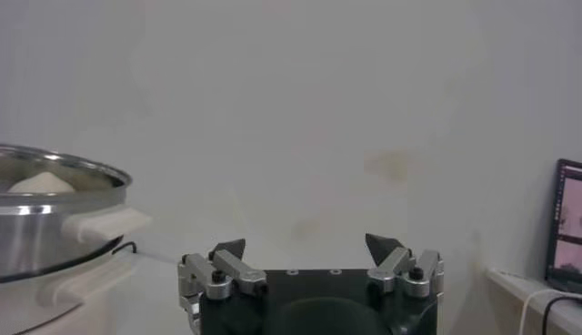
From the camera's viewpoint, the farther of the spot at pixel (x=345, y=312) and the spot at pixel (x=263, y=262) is the spot at pixel (x=263, y=262).
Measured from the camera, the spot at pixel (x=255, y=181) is 64.5 cm away.
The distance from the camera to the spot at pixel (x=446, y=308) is 64.1 cm.
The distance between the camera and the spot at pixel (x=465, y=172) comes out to 62.7 cm.
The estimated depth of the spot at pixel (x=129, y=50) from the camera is 67.2 cm.
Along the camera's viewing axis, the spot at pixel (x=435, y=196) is 63.1 cm out.
